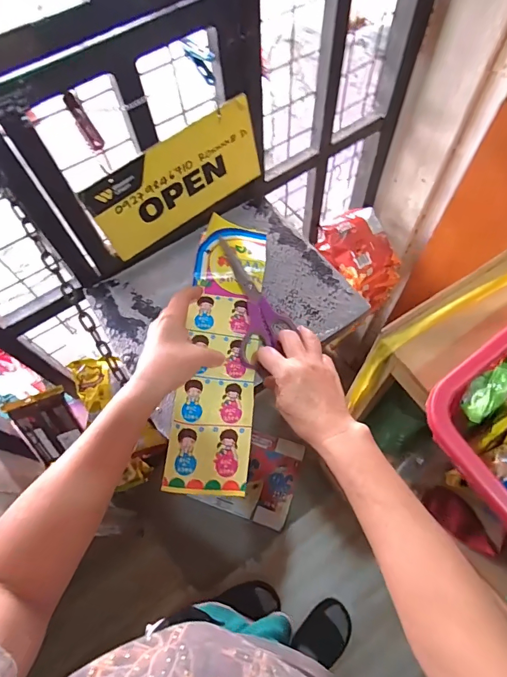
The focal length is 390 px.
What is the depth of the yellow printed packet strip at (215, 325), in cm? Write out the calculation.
Opposite edges: (237, 224), (202, 493)
Actual size ~ 32.9 cm
Apparent size = sqrt((237 - 202)**2 + (493 - 224)**2) = 271 px
Distance from the camera = focal length * actual size / apparent size = 390 * 32.9 / 271 = 47.3 cm
